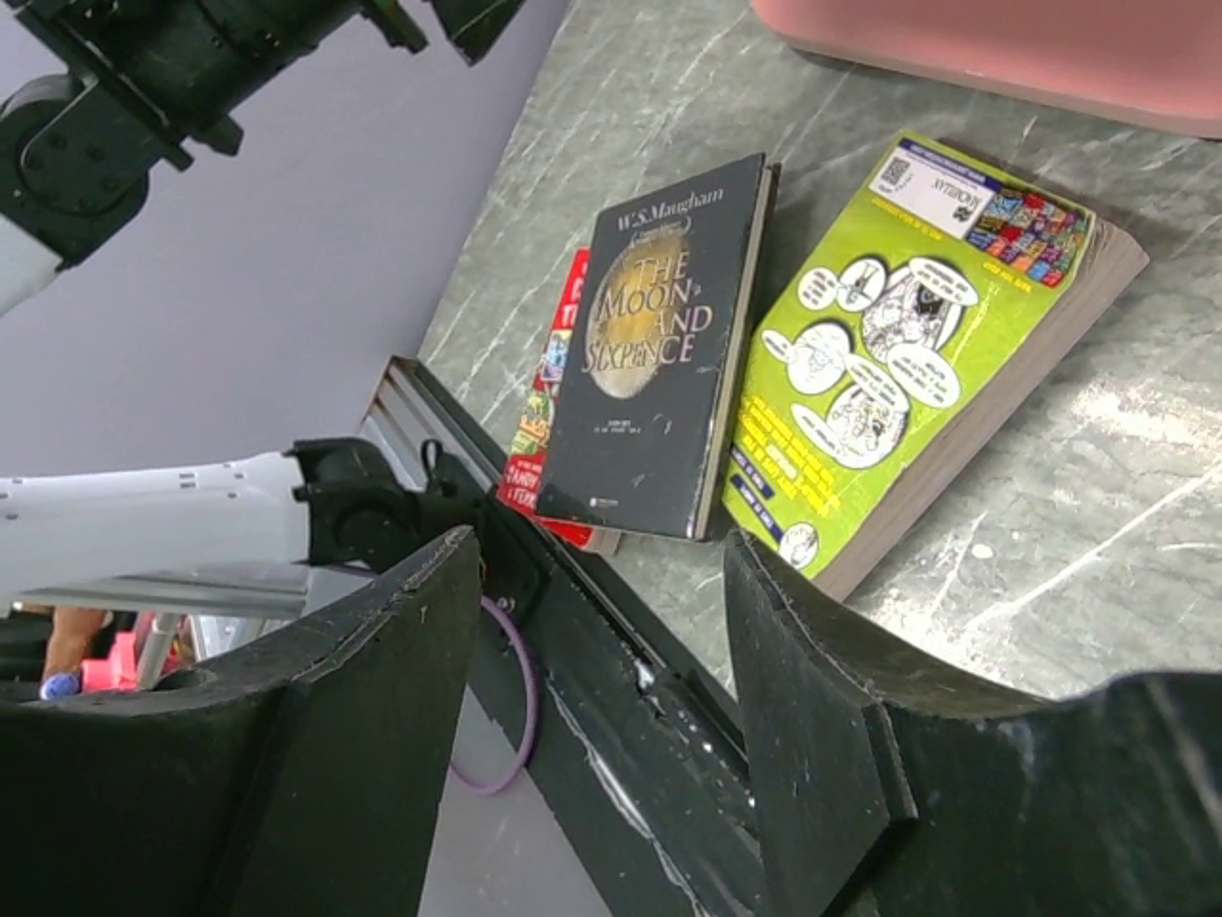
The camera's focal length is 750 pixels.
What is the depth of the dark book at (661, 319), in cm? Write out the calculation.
Physical size ≈ 21.3 cm
Opposite edges: (622, 529), (688, 180)
Size in the image = √((688 - 622)² + (529 - 180)²) = 355 px
Distance = focal length · physical size / size in the image = 750 · 21.3 / 355 = 45.0 cm
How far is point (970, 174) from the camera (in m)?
0.326
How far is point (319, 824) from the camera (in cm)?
7.3
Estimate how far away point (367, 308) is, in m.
0.767
